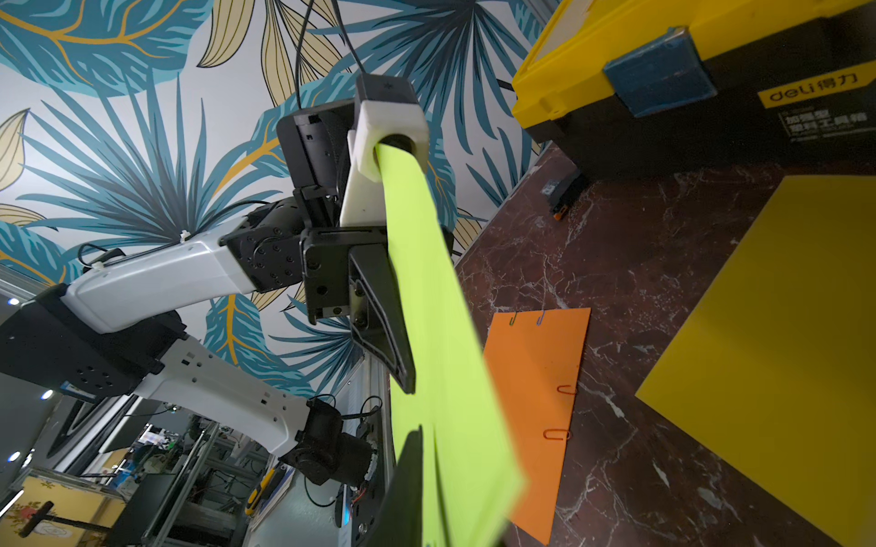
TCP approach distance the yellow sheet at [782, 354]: 99 millimeters
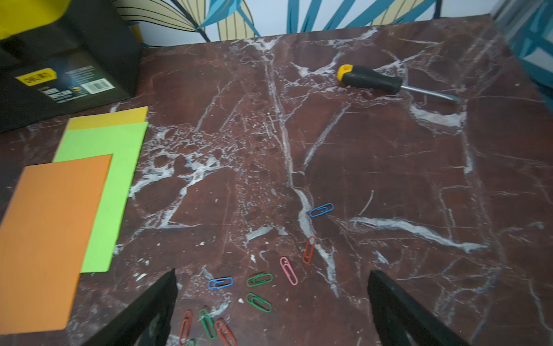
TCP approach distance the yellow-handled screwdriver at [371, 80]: 239 millimeters
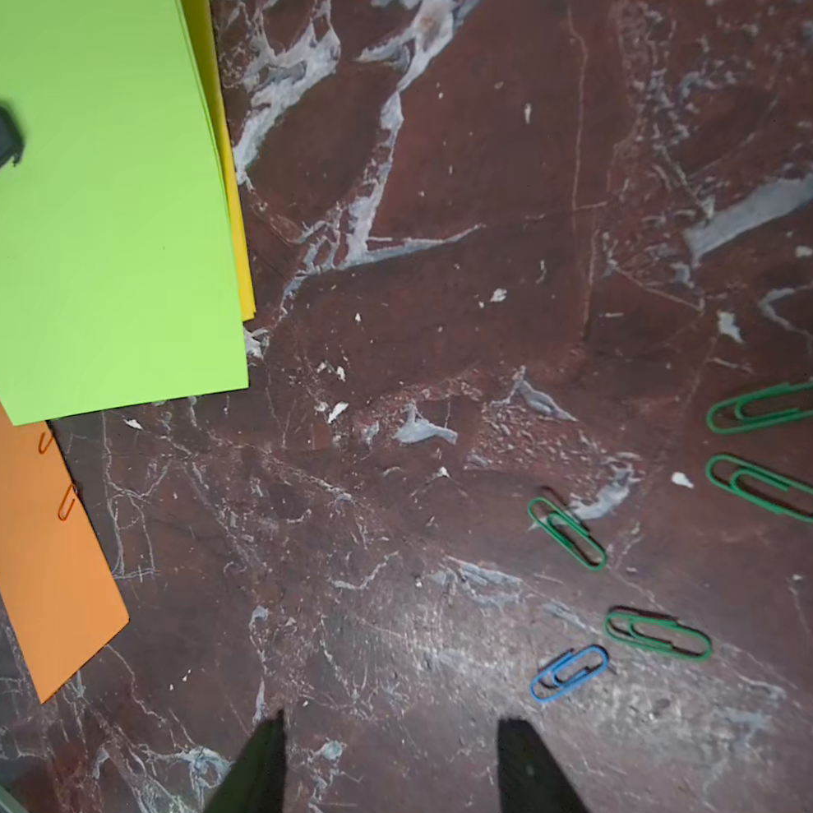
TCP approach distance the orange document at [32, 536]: 247 millimeters
